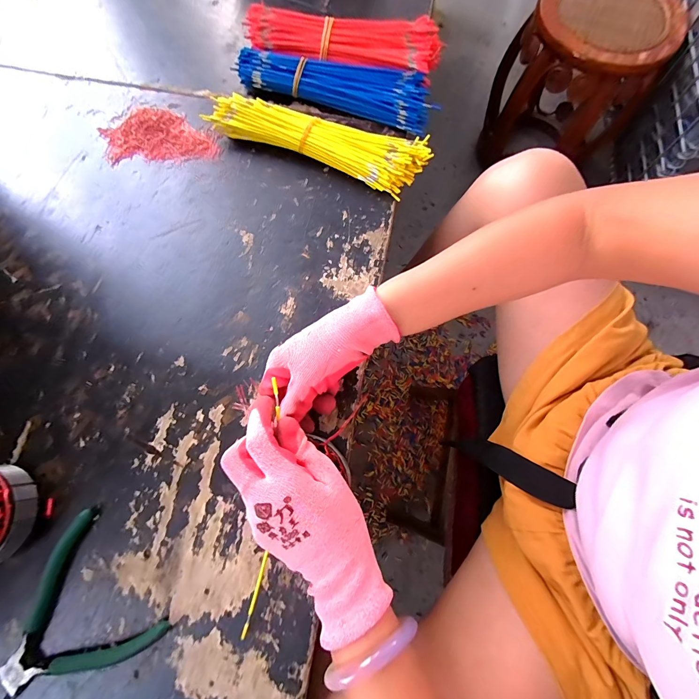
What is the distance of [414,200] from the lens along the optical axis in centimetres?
102.7

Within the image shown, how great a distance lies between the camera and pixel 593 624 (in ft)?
0.99

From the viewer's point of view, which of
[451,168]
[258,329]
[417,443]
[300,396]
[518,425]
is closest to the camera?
[300,396]

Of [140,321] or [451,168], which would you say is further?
[451,168]

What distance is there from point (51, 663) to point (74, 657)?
19 millimetres

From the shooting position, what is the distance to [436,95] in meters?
1.01

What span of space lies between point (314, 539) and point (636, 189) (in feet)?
1.11

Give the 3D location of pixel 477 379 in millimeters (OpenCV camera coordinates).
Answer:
(205, 48, 524)

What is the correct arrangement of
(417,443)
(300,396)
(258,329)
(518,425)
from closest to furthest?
1. (300,396)
2. (258,329)
3. (518,425)
4. (417,443)

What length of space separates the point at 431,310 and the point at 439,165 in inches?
39.66

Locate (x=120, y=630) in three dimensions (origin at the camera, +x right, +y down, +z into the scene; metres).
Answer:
(-0.204, 0.249, 0.291)

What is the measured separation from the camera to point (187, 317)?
36.4 centimetres

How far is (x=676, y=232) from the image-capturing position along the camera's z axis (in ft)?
0.68

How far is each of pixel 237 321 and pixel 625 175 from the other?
43.71 inches

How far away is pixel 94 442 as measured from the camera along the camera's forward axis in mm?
333

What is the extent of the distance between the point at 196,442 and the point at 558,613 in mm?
393

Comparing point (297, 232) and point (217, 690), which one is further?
point (297, 232)

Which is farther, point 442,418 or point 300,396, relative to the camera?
point 442,418

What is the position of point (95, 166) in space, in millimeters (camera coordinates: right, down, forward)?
(-322, -231, 414)

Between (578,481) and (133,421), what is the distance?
1.461 ft

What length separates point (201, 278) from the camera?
0.37 metres

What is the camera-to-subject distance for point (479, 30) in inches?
48.30

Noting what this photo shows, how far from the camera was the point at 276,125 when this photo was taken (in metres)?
0.39
